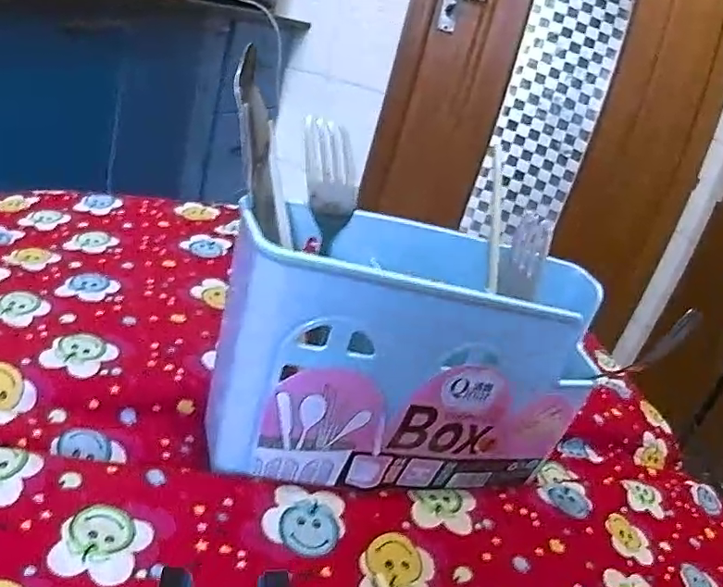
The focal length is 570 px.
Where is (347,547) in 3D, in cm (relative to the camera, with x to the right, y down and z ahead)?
(-0.3, 10.4, 22.1)

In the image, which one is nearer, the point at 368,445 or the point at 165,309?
the point at 368,445

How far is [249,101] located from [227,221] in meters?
0.288

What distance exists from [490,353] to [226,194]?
1.360 metres

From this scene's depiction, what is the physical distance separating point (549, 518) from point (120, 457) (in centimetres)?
22.3

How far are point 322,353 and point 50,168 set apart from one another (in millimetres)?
763

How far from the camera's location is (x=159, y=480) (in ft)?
0.718

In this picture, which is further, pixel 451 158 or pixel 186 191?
pixel 451 158

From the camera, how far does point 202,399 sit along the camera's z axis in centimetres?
28.3

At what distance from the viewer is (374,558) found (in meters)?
0.219

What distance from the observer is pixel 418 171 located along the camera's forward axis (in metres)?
1.606

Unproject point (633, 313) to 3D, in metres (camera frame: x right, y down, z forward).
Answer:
(0.809, 0.012, 1.567)

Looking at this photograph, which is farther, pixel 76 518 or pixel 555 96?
pixel 555 96

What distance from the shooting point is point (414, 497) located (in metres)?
0.262

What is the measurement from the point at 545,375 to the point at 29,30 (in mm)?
748

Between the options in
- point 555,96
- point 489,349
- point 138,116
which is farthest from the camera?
point 555,96

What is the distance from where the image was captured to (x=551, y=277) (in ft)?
1.011

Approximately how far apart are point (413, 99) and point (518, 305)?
4.673ft

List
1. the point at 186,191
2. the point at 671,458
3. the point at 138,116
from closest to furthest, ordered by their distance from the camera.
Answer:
1. the point at 671,458
2. the point at 138,116
3. the point at 186,191

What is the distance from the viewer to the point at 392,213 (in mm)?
1669

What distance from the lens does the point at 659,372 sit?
4.549 feet

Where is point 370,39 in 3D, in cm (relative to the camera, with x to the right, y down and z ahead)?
(6.0, -71.4, 149.5)

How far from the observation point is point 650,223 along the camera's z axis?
1.468 meters
